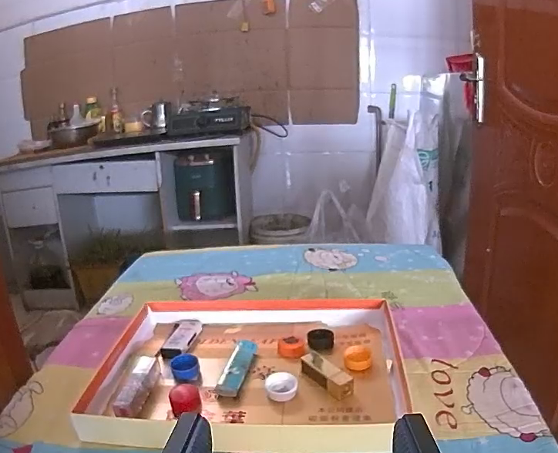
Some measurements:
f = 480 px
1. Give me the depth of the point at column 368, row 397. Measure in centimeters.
Approx. 42.2 cm.
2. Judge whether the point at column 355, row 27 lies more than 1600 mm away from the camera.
Yes.
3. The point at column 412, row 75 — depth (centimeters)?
Approx. 224.5 cm.
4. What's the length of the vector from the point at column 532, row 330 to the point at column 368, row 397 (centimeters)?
Approx. 63.4 cm.
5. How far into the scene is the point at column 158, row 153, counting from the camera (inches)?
Approx. 74.4 in.
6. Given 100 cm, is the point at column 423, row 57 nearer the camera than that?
No.
